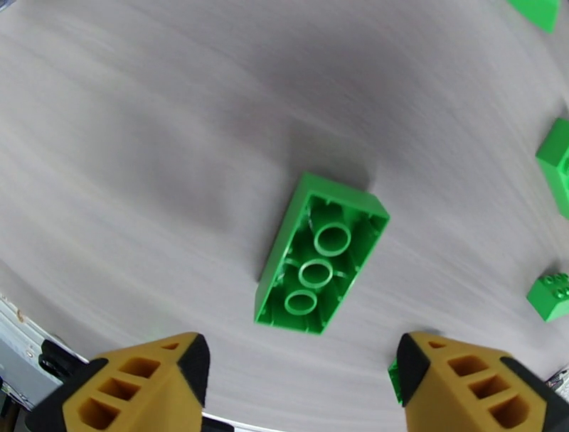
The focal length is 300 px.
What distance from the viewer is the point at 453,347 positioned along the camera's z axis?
7.2 cm

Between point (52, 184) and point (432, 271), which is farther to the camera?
point (432, 271)

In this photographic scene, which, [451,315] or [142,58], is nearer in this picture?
[142,58]

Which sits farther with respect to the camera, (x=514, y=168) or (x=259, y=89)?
(x=514, y=168)

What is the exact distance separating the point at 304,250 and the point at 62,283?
150 millimetres

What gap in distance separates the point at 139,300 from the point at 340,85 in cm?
14.3

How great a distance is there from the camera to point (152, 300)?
0.140 meters

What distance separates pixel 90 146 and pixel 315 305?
0.401ft

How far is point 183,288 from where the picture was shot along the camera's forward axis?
0.137 m

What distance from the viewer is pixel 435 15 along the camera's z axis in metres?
0.089

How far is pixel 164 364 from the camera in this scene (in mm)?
65

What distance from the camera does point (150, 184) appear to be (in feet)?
0.370

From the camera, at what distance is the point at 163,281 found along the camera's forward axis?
13.5cm

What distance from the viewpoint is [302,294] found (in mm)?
123

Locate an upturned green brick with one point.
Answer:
(321, 254)

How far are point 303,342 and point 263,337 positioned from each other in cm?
2.3

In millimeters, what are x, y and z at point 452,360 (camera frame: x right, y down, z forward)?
(44, 42, 65)

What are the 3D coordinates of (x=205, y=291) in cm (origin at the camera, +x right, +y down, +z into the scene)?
(-4.3, 4.0, 13.8)
